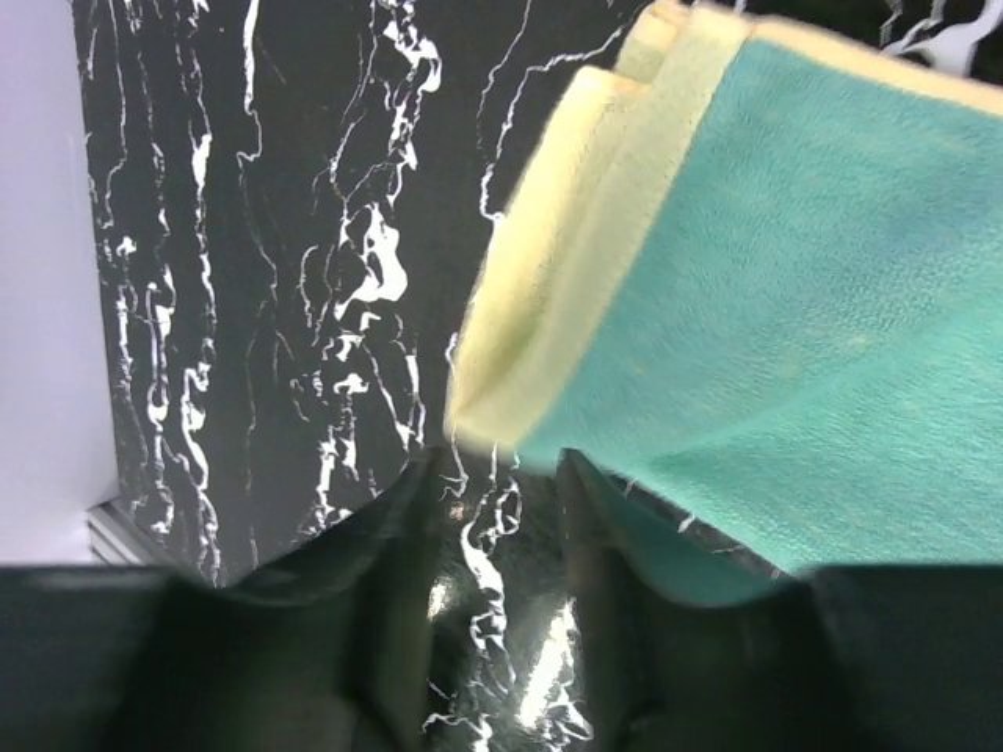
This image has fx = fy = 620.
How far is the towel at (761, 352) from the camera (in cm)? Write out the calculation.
Real size ≈ 12.9 cm
Opposite edges: (706, 521), (862, 48)
Size in pixels = sqrt((862 - 706)^2 + (521 - 48)^2) = 498 px
Depth = focal length * real size / size in pixels = 620 * 12.9 / 498 = 16.1 cm
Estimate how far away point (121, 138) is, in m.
0.334
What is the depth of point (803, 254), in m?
0.155
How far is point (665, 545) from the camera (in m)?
0.087
